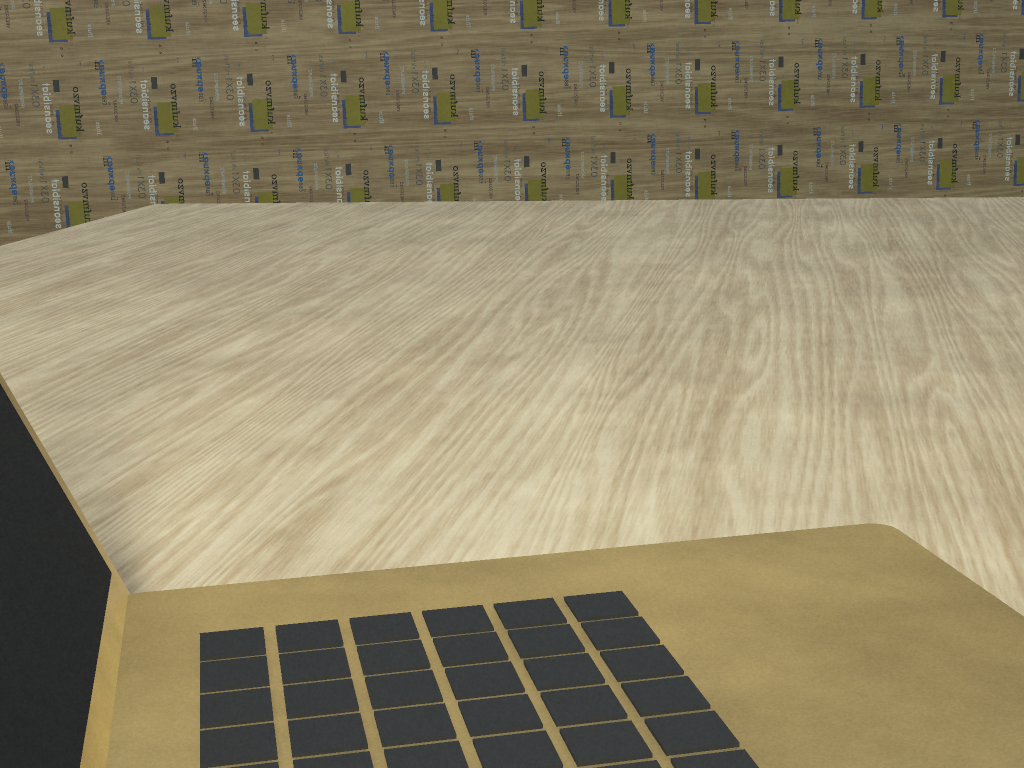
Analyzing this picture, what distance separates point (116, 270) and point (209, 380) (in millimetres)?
403

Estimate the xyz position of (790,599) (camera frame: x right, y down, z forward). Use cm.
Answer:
(7.3, 5.7, 39.7)

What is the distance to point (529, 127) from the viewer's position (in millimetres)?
3186

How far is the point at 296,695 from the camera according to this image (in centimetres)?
34.5

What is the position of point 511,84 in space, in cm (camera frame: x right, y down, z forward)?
(-0.1, -62.8, 315.9)

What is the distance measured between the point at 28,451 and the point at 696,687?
17.7cm

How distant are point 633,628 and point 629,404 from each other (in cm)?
28.7

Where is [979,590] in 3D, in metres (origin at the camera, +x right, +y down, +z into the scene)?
(0.124, 0.055, 0.399)

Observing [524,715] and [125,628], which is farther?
[125,628]

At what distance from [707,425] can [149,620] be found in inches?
11.40

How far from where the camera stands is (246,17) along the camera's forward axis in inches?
119.12

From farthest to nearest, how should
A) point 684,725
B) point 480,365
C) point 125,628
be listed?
point 480,365 > point 125,628 > point 684,725

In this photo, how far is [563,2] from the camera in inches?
123.77

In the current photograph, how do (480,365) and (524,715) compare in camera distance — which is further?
(480,365)

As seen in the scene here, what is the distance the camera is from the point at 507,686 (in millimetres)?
346

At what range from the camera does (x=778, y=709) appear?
33.3 centimetres

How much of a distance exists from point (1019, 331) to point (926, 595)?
0.432m

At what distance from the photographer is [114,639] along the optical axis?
1.231 ft

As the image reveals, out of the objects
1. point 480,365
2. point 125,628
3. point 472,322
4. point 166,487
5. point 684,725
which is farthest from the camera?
point 472,322

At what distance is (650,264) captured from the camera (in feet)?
3.462

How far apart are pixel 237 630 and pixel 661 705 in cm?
11.5

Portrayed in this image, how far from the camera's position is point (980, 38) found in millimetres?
3342
